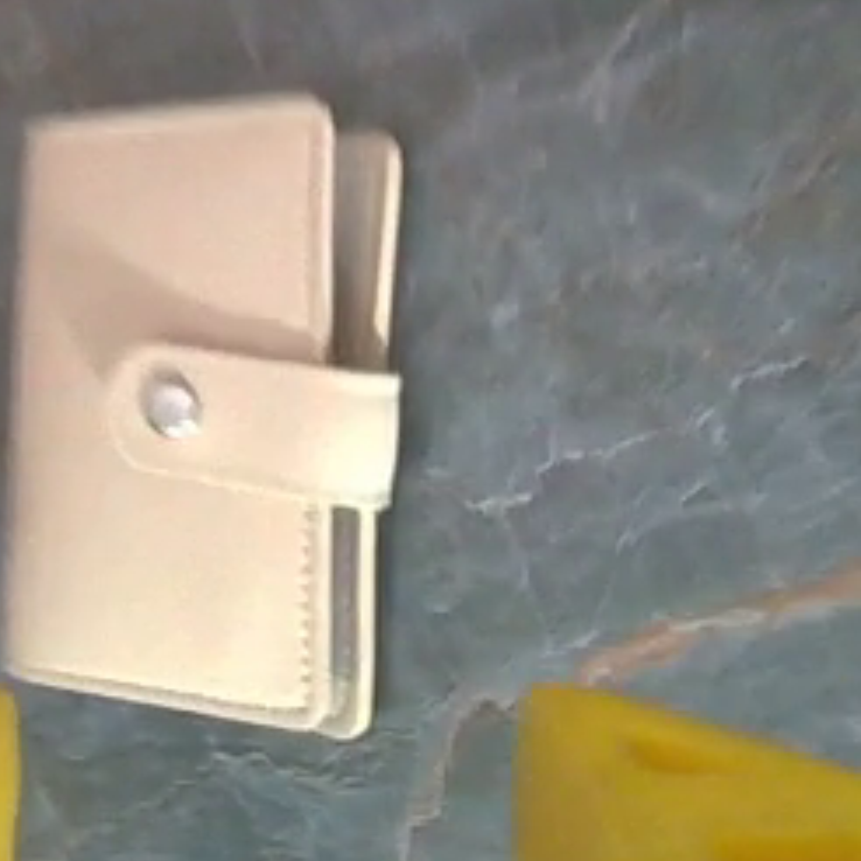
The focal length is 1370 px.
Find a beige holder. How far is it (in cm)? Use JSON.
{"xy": [201, 386], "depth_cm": 23.2}
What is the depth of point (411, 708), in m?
0.234
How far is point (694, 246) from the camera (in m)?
0.213
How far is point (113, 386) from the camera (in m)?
0.240
